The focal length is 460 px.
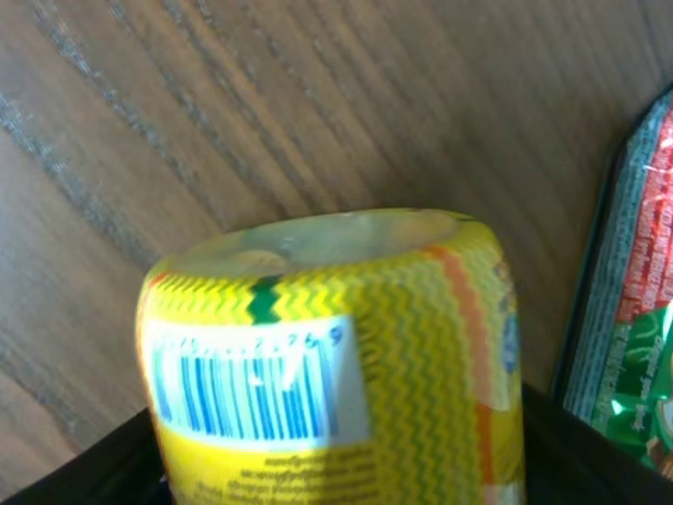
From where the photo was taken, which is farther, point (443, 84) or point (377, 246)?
point (443, 84)

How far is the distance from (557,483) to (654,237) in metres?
0.09

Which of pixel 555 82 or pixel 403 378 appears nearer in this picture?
pixel 403 378

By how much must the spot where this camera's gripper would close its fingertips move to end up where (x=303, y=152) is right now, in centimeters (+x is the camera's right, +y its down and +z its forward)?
(-0.9, -5.7, 0.6)

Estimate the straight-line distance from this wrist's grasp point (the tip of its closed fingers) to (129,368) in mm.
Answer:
46

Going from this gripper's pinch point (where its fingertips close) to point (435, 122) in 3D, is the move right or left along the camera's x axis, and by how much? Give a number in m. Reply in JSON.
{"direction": "right", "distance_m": 0.023}

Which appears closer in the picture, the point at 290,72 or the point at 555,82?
the point at 290,72

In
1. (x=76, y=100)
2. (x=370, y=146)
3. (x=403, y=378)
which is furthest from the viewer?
(x=370, y=146)

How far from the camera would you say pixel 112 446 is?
2.73 inches

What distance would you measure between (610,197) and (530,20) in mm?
53

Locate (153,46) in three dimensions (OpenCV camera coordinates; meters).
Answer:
(-0.035, -0.040, 0.088)

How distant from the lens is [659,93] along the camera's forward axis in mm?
134

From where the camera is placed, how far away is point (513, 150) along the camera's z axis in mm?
119

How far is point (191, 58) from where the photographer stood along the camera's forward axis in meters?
0.09

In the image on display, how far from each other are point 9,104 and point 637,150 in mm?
146

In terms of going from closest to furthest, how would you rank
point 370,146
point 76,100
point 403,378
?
point 403,378 < point 76,100 < point 370,146

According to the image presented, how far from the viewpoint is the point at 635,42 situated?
12.8cm

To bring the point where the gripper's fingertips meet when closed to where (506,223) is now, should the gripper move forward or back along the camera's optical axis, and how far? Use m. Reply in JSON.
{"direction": "forward", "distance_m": 0.027}

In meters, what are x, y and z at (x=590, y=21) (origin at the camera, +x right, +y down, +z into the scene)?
(0.069, -0.063, 0.121)

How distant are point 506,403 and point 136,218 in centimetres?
7.5

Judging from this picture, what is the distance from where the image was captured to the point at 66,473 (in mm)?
63

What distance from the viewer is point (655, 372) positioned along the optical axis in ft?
0.38

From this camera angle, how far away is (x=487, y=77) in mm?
113

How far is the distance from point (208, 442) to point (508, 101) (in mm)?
106

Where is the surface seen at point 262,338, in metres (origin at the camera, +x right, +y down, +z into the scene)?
(-0.008, 0.010, 0.052)

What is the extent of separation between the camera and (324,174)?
4.06 inches

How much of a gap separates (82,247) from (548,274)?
0.12m
